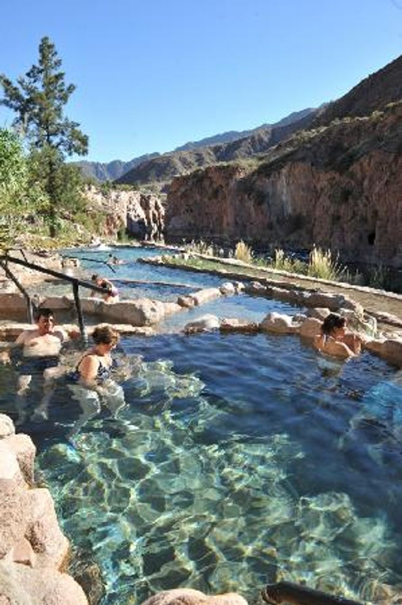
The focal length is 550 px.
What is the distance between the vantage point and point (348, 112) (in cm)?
6694

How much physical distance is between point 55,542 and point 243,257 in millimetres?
22131

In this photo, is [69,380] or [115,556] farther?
[69,380]

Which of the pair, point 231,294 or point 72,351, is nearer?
point 72,351

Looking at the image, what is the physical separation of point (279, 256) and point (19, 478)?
790 inches

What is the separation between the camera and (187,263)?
78.3 ft

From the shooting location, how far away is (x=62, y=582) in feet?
10.5

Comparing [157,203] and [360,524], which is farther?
[157,203]

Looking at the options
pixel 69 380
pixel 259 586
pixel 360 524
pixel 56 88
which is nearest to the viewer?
pixel 259 586

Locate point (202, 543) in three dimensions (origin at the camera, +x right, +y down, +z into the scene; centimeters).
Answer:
(1, 192, 440)

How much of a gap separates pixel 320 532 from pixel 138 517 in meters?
1.55

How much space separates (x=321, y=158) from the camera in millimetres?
41562

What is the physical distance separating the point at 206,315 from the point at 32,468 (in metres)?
7.17

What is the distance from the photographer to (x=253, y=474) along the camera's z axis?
5.57 m

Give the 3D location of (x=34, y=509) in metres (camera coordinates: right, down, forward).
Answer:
(-1.20, 1.49, 3.97)

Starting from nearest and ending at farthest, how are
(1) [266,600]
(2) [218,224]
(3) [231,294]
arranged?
(1) [266,600] < (3) [231,294] < (2) [218,224]

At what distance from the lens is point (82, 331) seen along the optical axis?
938cm

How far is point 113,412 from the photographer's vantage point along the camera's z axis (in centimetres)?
709

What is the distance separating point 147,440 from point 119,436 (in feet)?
1.12

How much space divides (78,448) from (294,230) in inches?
1539

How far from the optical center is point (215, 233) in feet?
183

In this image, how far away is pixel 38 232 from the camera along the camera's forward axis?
902 centimetres

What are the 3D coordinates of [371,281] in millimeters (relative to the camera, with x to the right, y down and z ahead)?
(7315, -893, 23625)
